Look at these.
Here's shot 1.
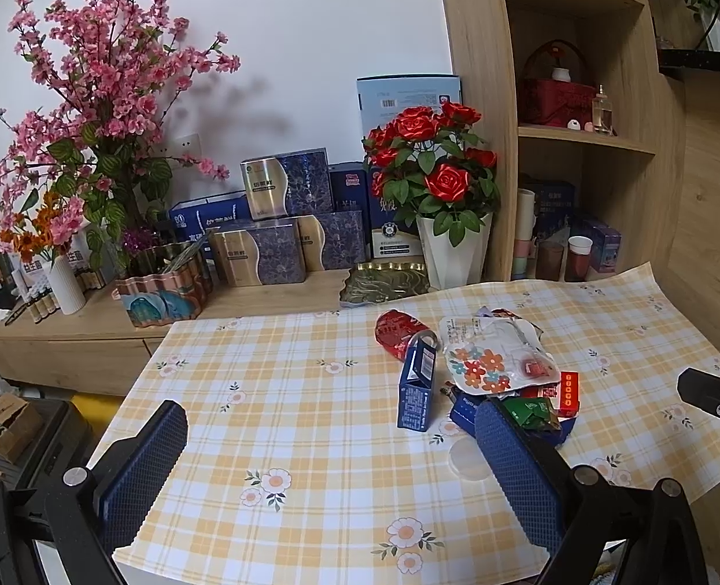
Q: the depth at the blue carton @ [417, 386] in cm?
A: 41.7 cm.
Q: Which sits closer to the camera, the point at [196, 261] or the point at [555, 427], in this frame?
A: The point at [555, 427].
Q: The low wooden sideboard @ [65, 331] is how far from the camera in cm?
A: 82.2 cm.
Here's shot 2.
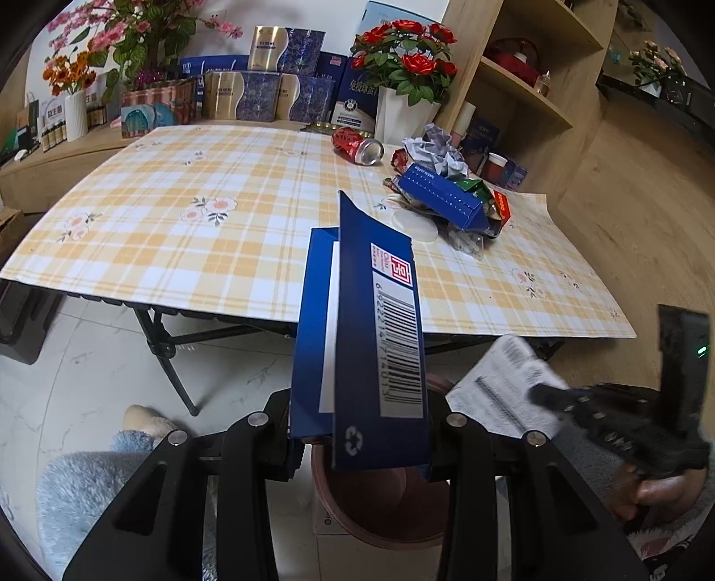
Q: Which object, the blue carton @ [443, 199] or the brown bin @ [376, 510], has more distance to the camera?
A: The brown bin.
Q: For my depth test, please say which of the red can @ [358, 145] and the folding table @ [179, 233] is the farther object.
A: The red can.
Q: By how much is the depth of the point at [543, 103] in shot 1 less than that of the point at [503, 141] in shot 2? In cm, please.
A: 15.7 cm.
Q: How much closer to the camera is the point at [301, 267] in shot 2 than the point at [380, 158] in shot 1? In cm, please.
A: 40.5 cm.
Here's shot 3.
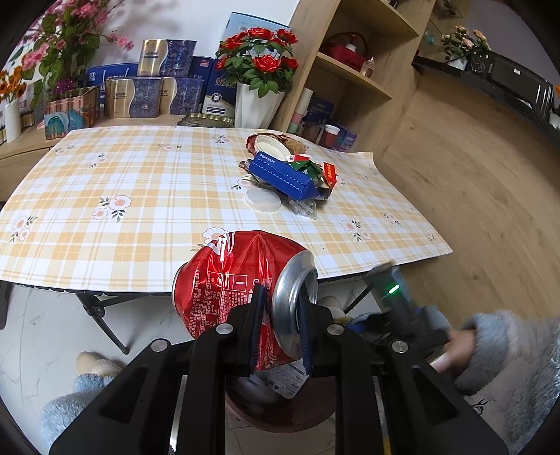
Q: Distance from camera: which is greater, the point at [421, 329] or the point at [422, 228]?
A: The point at [422, 228].
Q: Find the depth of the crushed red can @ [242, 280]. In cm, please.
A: 12.7 cm.
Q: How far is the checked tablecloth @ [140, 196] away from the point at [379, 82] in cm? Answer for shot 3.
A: 103.2 cm.
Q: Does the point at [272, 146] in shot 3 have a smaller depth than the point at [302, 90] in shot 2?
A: Yes.
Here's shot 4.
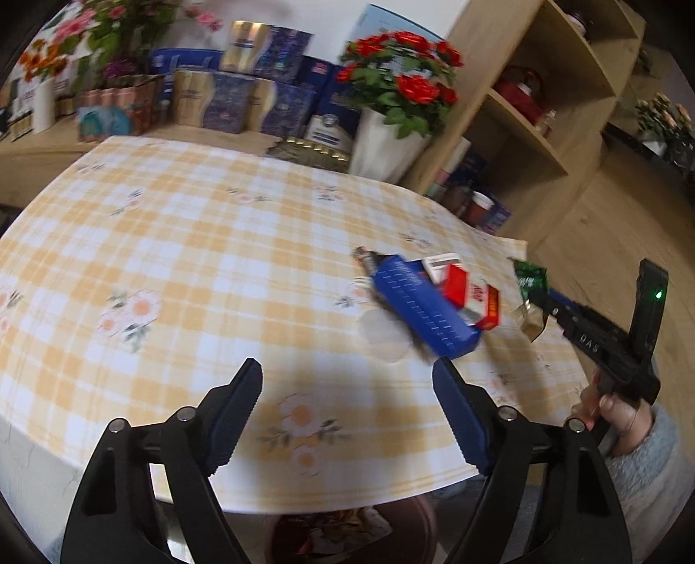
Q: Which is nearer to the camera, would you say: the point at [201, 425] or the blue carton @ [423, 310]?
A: The point at [201, 425].
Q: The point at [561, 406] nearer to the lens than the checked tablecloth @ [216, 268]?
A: No.
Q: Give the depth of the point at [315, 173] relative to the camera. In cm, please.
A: 50.4 cm.
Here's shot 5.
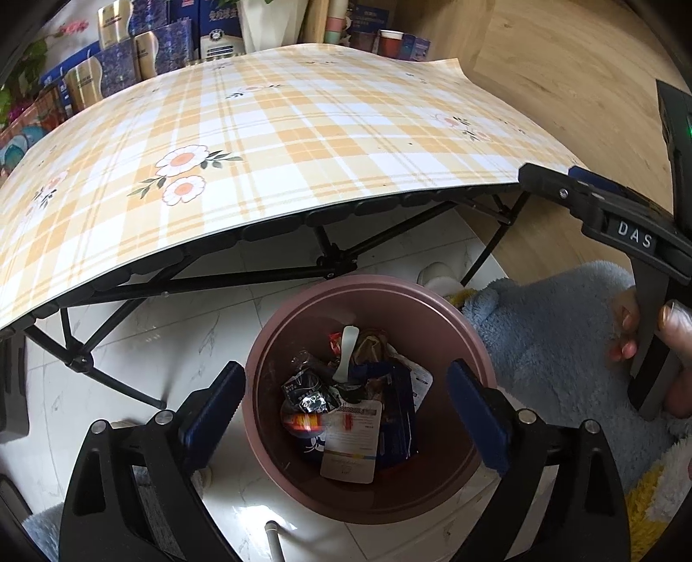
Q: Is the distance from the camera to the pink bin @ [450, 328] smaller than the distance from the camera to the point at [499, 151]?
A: No.
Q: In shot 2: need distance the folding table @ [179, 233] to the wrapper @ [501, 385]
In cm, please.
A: 34.0 cm.
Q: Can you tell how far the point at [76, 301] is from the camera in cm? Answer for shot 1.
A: 91.6 cm.
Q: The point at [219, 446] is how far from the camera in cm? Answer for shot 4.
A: 6.6 cm.
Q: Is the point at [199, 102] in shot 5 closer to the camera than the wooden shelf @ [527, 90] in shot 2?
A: Yes.
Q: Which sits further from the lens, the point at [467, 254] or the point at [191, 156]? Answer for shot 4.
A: The point at [467, 254].
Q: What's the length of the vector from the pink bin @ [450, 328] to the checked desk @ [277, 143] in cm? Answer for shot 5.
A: 25.9 cm.
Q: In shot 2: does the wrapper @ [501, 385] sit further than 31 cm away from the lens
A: No.
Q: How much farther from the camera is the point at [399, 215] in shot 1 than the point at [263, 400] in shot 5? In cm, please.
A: 50.7 cm.
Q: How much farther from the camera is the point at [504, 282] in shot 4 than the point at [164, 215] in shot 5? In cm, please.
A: 44.2 cm.
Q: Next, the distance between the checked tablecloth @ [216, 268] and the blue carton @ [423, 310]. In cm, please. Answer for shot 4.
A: 21.6 cm.
